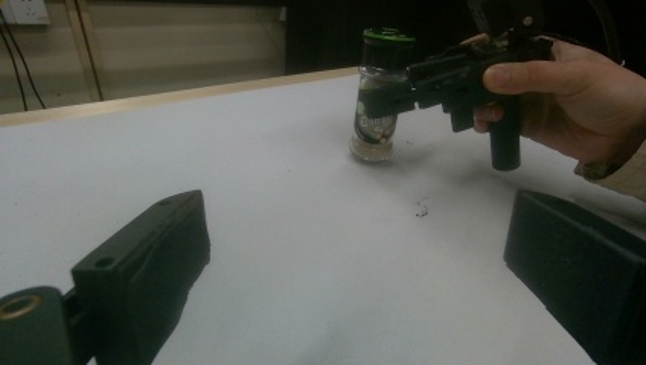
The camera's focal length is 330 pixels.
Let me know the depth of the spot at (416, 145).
0.359 m
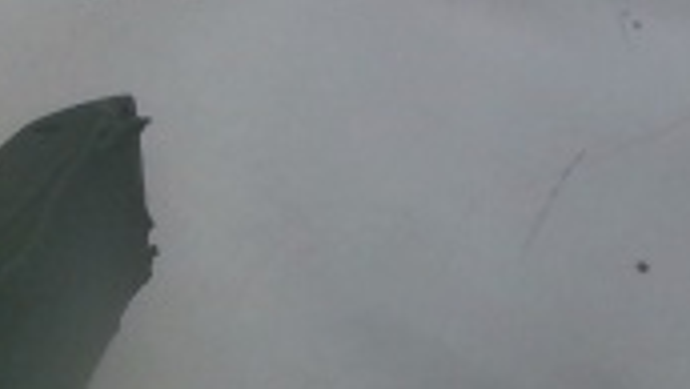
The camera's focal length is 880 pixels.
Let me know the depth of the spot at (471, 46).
0.193 m
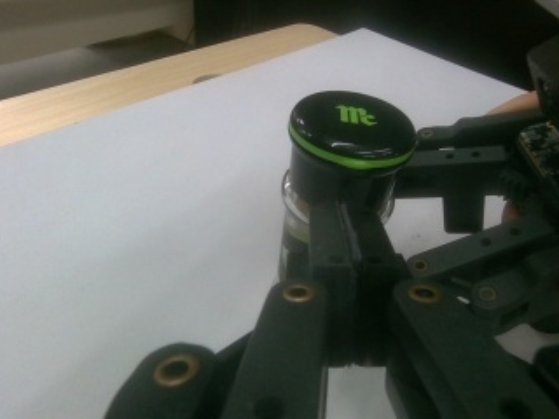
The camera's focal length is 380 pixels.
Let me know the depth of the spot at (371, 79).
0.401 m
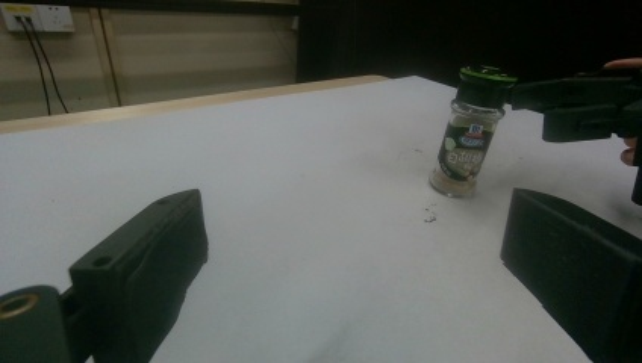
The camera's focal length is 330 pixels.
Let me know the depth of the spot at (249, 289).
0.183 m
